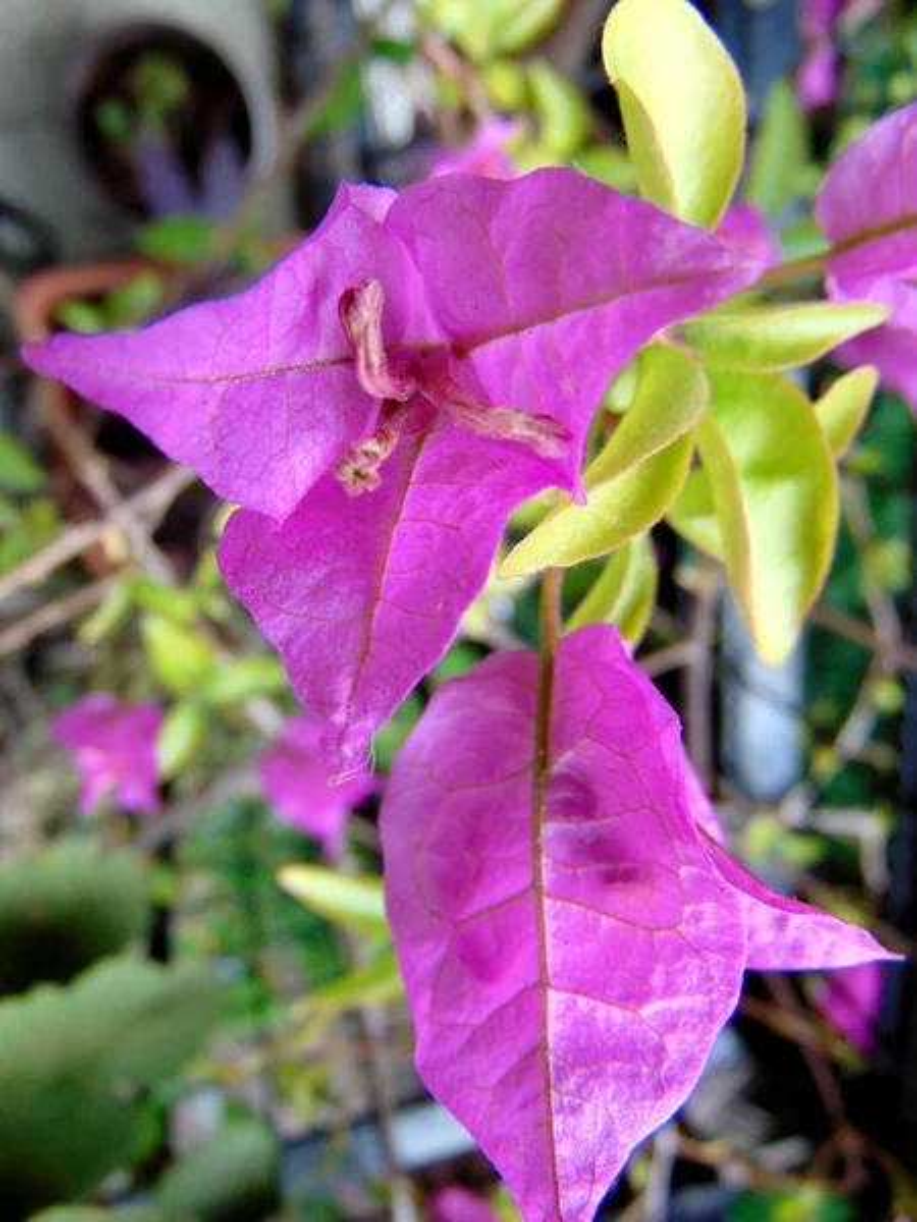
is the blurred plant pot at (168, 121) thinner than 0.06 m across
(Y/N) Answer: N
depth from camera for the blurred plant pot at (168, 121)
Measure in meters. Answer: 0.766
